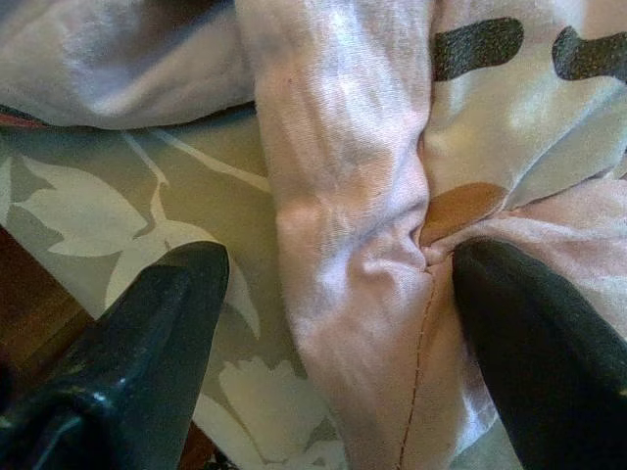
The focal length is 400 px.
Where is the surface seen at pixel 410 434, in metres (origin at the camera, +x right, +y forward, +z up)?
(0.022, 0.089, -0.046)

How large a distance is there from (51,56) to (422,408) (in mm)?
109

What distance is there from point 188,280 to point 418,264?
0.053m

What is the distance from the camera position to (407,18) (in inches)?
2.95

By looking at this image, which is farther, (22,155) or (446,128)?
(22,155)

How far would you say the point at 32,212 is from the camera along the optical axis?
118 mm

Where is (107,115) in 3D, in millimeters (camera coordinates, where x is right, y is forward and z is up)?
(-49, 93, 28)

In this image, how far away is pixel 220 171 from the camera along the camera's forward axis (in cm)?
10.1

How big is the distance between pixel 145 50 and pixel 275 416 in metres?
0.097

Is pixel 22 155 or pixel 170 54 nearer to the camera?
pixel 170 54

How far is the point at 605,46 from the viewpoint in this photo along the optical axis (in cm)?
8.1

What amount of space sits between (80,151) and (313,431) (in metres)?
0.100

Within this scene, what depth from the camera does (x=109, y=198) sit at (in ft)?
0.360

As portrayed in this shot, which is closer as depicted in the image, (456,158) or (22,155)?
(456,158)

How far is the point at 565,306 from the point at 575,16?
6.0cm

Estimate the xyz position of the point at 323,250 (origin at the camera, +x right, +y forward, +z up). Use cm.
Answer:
(0.2, 8.1, -0.4)

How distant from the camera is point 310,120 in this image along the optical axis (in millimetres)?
74

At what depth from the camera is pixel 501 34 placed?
0.262 ft

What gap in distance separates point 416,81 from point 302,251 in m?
0.043

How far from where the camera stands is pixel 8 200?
12.0 cm

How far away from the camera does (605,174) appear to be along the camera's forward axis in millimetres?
93
